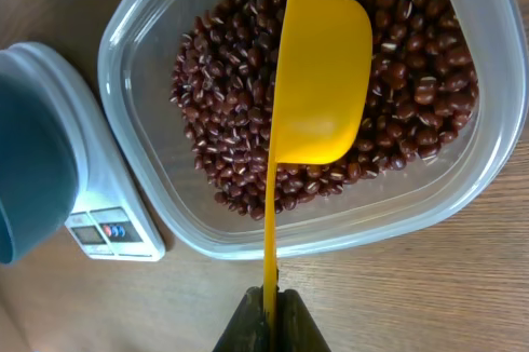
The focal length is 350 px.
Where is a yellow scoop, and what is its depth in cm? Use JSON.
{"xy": [325, 52], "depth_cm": 12.5}
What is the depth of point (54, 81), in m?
0.280
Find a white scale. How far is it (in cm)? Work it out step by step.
Position in the image: (109, 222)
Endpoints: (22, 43), (128, 259)
Apparent size = √((128 - 22)² + (259 - 43)²) = 241 px
Physical size ≈ 21.7 cm
Depth = focal length · physical size / apparent size = 350 · 21.7 / 241 = 31.5 cm
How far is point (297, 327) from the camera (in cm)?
7.0
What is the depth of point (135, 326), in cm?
45.8
